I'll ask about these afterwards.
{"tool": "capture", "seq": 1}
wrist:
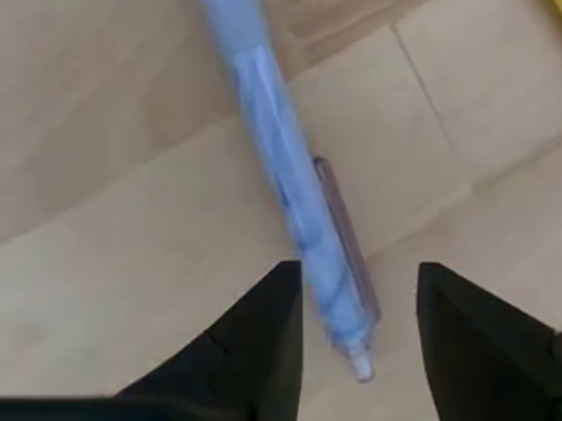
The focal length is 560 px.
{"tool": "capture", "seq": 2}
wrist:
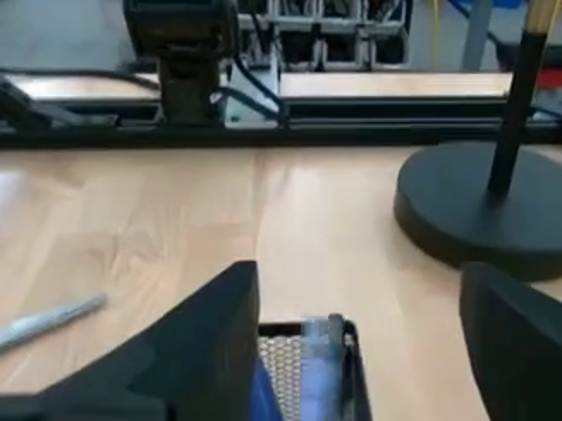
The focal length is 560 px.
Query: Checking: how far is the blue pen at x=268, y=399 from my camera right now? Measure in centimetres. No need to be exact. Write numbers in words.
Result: nineteen centimetres
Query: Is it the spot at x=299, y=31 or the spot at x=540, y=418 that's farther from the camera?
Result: the spot at x=299, y=31
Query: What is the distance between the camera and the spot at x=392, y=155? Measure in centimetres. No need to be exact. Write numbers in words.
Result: fifty centimetres
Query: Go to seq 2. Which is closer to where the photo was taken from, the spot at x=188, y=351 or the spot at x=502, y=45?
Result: the spot at x=188, y=351
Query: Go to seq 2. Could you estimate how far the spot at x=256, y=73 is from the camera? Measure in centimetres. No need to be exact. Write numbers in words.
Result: fifty-seven centimetres
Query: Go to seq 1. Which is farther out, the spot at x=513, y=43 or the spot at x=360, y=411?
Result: the spot at x=360, y=411
